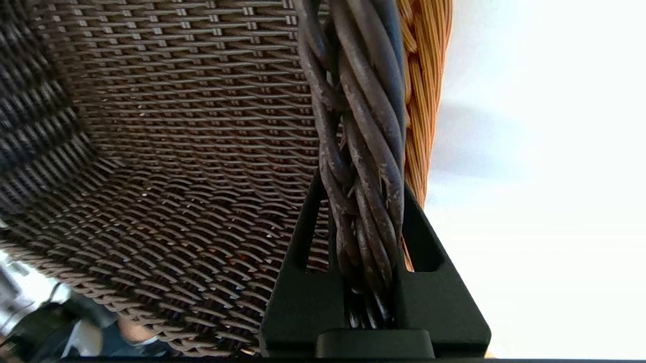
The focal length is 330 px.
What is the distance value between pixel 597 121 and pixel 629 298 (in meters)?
0.151

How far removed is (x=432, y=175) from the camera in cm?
26.8

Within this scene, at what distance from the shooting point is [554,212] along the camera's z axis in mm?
243

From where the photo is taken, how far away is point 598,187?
22.3cm

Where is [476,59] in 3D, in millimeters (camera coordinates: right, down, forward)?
(102, -83, 216)

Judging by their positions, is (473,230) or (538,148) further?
(473,230)

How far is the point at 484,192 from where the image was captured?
0.257m

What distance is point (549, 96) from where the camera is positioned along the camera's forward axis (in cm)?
20.9

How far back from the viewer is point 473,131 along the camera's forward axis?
0.783 feet

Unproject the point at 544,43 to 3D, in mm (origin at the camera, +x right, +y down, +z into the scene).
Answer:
(135, -85, 197)

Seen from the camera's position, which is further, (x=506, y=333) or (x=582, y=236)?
(x=506, y=333)

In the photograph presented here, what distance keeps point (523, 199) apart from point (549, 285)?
88mm

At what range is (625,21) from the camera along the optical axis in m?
0.179

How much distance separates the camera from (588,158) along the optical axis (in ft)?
0.713

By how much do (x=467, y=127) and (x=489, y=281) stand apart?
0.148 m

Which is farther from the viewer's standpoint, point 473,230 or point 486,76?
point 473,230

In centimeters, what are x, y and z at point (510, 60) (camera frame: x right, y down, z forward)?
(12.1, -7.9, 20.8)

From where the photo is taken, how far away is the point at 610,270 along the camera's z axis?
0.811 feet

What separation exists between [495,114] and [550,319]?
200 mm

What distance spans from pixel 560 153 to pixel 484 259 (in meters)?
0.110

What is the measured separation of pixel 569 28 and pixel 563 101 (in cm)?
4.4
